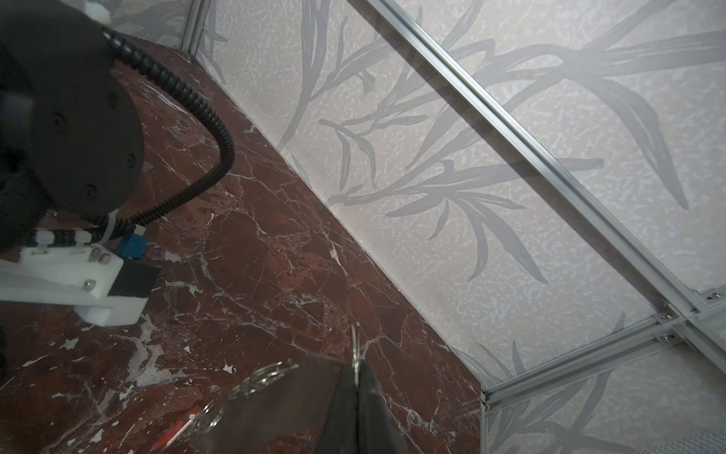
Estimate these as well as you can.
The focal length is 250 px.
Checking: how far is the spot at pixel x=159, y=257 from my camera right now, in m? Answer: 0.331 m
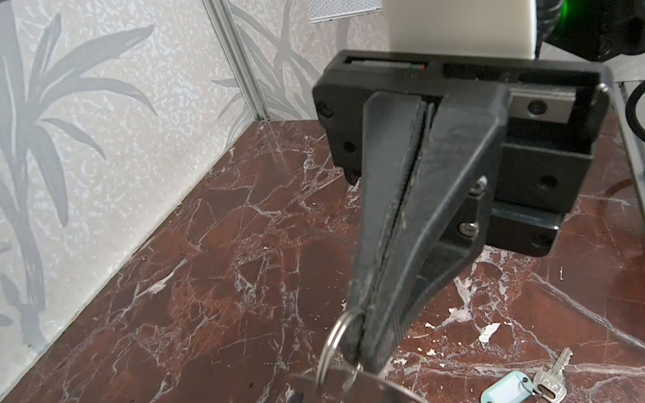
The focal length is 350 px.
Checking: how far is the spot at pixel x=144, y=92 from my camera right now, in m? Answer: 0.665 m
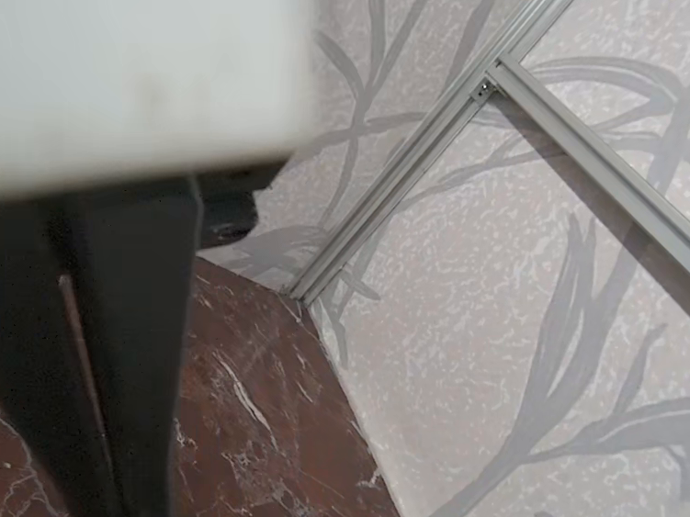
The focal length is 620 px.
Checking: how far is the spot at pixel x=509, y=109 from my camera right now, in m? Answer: 0.823 m
